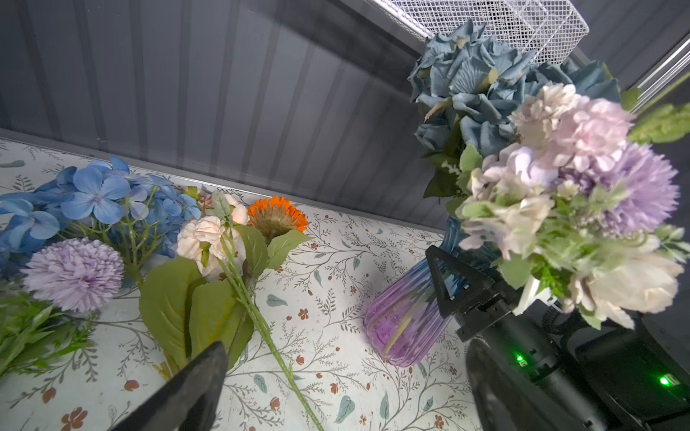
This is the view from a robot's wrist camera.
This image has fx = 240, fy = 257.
Query: Which way would a fan aimed from the vase near [406, 324] at the broad leaf near [166, 283] push the air, right or left as seen by the camera?
Options: right | left
Result: left
Query: To line up the gripper with the broad leaf near [166, 283], which way, right or left, should the broad leaf near [166, 283] be moved in the camera's view?
Options: left | right
Result: right
Query: If the left side of the image is trimmed away right up to the gripper, is the vase near [406, 324] removed?
Options: yes | no
Result: no
